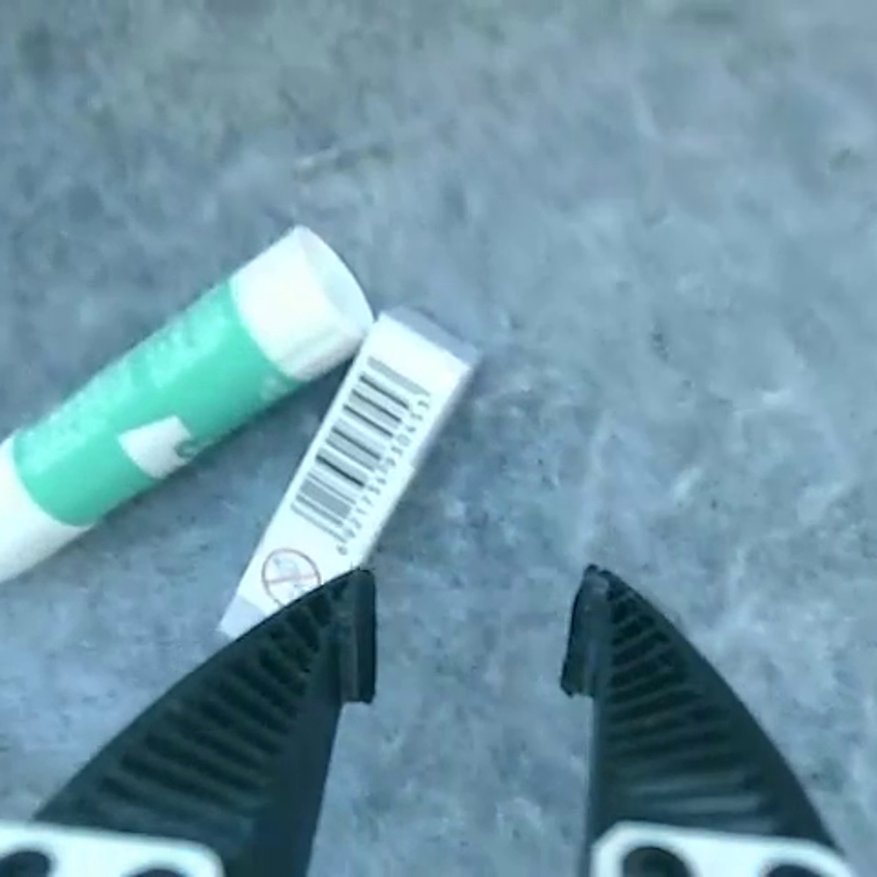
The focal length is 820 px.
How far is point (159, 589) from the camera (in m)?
0.154
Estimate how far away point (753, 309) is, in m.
0.122
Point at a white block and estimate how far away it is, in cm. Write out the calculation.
Pixel: (351, 466)
Opposite edges: (300, 462), (393, 510)
Span in pixels = √((393 - 300)² + (510 - 462)²) = 105 px
True span ≈ 1.6 cm
Distance from the camera = focal length · true span / span in pixels = 820 · 1.6 / 105 = 12.5 cm
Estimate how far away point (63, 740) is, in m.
0.167
